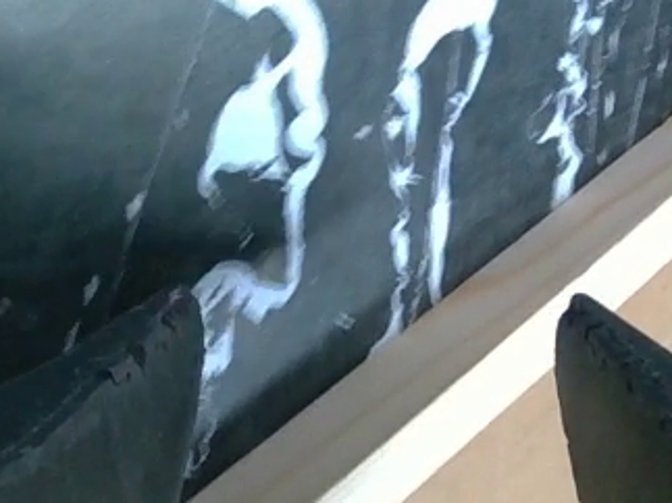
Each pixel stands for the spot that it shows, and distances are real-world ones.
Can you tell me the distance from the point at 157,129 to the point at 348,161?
0.037 m

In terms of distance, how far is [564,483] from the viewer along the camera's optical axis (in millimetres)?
212

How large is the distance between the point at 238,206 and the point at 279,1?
35 mm

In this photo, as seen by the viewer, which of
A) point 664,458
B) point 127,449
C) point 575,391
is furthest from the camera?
point 575,391

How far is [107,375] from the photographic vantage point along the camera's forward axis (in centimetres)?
10.5

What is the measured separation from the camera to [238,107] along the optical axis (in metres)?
0.147

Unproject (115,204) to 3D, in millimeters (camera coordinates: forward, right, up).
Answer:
(140, -34, 7)

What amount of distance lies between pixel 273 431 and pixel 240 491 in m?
0.014

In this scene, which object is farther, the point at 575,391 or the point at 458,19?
the point at 458,19

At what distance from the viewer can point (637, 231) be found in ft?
0.605

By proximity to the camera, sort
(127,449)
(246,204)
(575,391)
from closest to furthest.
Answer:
(127,449)
(575,391)
(246,204)

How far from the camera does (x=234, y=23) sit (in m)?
0.142

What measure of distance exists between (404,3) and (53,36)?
0.062m

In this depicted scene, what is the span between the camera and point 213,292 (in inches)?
6.09

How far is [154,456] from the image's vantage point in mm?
122

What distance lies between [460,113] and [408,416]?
0.058 meters

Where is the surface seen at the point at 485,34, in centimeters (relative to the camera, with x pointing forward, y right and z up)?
(17.1, 2.9, 4.2)

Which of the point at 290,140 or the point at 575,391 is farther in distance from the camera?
the point at 290,140

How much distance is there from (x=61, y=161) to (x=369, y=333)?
0.230ft

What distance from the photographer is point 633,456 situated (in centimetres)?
10.1

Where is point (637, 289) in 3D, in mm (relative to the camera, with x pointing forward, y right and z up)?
(205, 70, -9)

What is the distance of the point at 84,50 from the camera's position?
0.428 feet

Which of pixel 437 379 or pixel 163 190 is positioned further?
pixel 437 379
